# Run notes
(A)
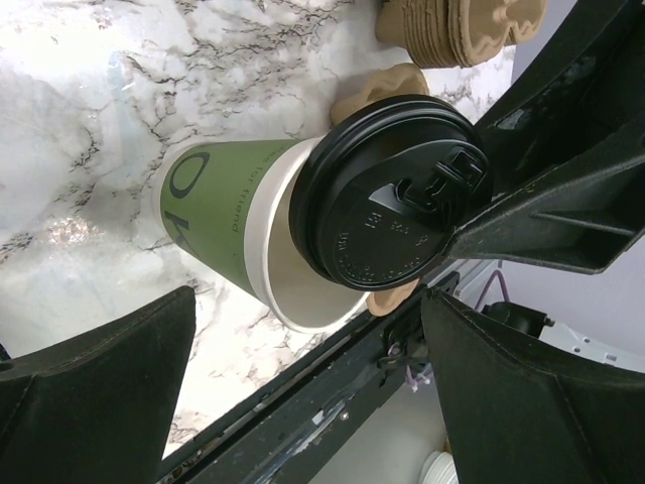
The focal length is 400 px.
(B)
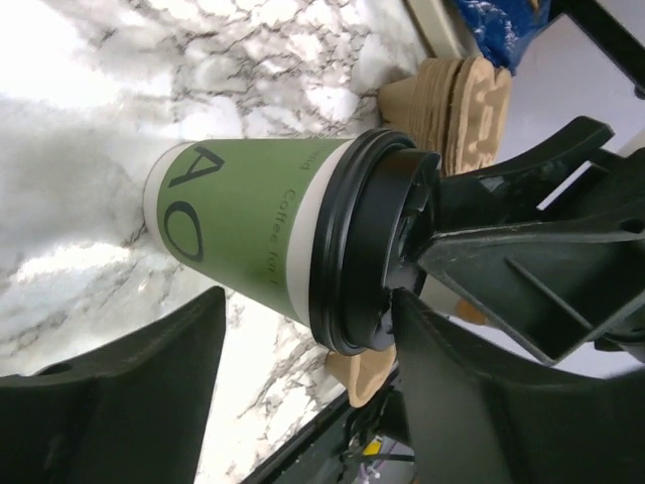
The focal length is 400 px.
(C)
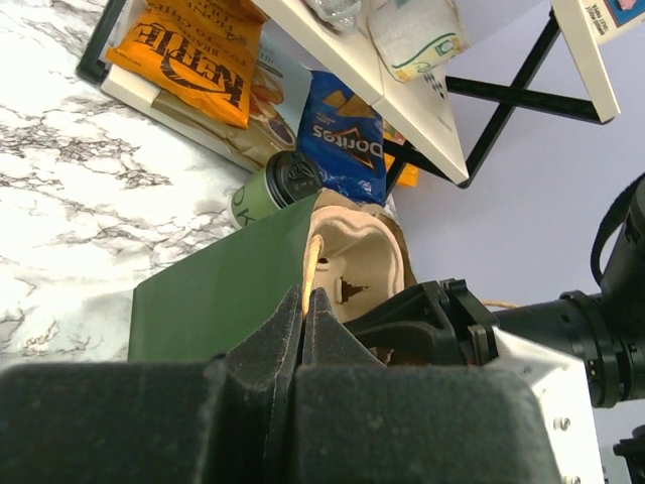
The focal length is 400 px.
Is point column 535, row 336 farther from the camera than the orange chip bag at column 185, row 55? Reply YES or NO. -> NO
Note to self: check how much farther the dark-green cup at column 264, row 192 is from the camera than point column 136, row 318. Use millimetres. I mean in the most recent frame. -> 80
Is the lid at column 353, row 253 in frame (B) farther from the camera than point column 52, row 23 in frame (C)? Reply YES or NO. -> NO
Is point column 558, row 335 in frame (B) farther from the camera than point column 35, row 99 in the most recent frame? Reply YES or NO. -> NO
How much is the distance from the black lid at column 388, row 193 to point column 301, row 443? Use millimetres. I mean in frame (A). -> 330
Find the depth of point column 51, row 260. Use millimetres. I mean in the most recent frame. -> 361
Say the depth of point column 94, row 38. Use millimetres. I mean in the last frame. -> 421
